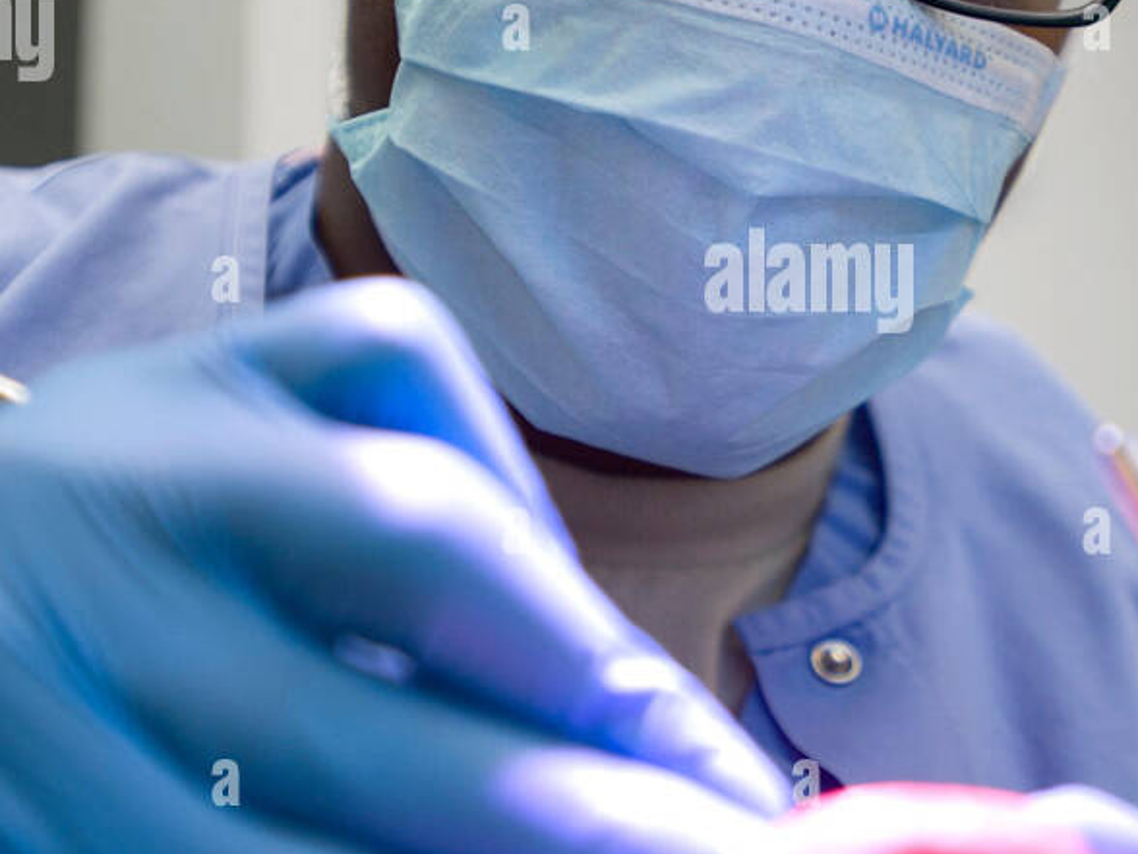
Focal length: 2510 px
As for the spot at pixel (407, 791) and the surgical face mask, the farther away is the surgical face mask.
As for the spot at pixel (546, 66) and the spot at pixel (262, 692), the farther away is the spot at pixel (546, 66).
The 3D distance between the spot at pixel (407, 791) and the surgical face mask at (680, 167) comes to 177 mm.
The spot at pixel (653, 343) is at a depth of 470 mm.
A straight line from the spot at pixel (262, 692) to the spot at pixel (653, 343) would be 165 mm long.
